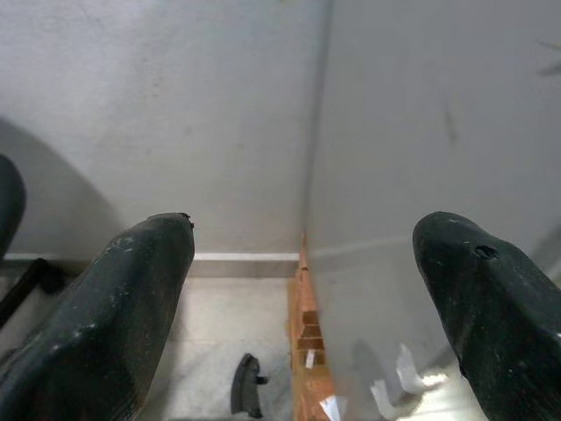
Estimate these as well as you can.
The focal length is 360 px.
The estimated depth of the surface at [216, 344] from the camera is 83.0 cm.
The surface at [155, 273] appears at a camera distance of 7.3 cm.
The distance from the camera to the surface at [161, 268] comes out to 7.7 cm.
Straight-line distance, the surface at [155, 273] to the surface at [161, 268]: 0.4 cm.
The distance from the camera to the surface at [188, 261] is 10.1 cm.
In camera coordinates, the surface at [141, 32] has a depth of 51.9 cm.
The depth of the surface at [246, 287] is 93.2 cm.
